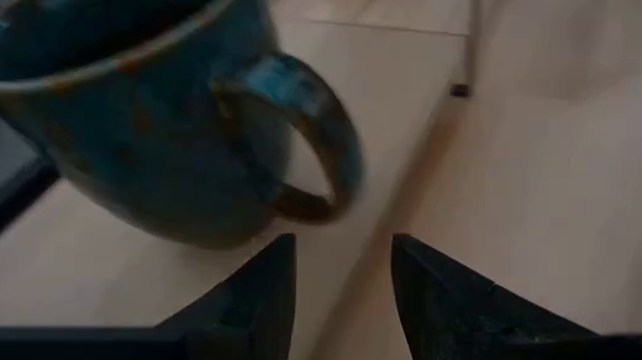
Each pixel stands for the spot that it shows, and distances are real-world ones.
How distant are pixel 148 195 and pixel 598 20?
381mm

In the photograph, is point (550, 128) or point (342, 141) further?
point (550, 128)

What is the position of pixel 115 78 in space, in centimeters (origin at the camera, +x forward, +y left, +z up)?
(10.1, 5.3, 2.6)

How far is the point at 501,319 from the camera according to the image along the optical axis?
0.203ft

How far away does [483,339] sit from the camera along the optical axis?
2.40 inches

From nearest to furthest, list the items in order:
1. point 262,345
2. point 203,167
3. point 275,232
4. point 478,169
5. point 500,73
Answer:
point 262,345 → point 203,167 → point 275,232 → point 478,169 → point 500,73

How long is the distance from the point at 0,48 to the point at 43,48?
0.016 metres

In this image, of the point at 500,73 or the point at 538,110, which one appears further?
the point at 500,73

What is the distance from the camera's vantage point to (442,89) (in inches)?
9.69

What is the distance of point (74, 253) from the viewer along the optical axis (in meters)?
0.212

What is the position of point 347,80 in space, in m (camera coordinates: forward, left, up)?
(0.267, -0.017, 0.066)

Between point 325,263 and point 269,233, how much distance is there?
0.108 ft

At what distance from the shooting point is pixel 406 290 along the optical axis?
0.305ft

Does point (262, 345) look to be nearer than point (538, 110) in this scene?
Yes

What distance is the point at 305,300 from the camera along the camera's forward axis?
6.77 inches

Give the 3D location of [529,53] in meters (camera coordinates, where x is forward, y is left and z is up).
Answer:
(0.325, -0.168, 0.102)

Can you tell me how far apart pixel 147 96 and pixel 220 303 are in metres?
0.068

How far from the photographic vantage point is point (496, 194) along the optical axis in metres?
0.242

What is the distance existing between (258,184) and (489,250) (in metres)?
0.137

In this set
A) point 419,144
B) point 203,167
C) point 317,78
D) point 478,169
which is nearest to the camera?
point 317,78

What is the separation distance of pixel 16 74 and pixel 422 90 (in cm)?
20.3

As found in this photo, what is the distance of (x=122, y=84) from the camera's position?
0.103 meters

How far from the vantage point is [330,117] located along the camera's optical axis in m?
0.103
